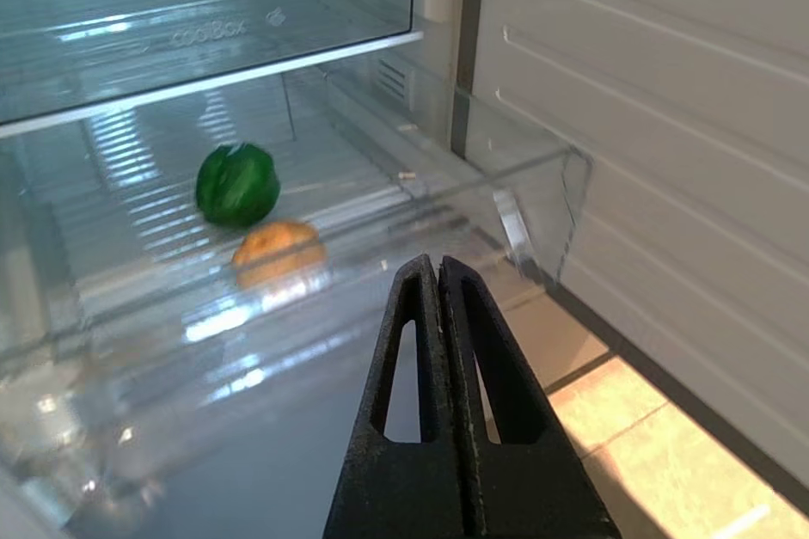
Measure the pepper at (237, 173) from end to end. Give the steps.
Actual size: about 8.2 cm
Endpoints: (237, 143), (237, 226)
Apparent size = 226 - 143 = 83 px
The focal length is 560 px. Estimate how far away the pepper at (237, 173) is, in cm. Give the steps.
Distance = focal length * actual size / apparent size = 560 * 8.2 / 83 = 55.3 cm
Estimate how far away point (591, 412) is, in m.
1.374
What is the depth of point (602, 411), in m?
1.373
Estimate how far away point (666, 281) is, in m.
0.423
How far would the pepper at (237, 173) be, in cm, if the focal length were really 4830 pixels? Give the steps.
Distance = focal length * actual size / apparent size = 4830 * 8.2 / 83 = 477.2 cm
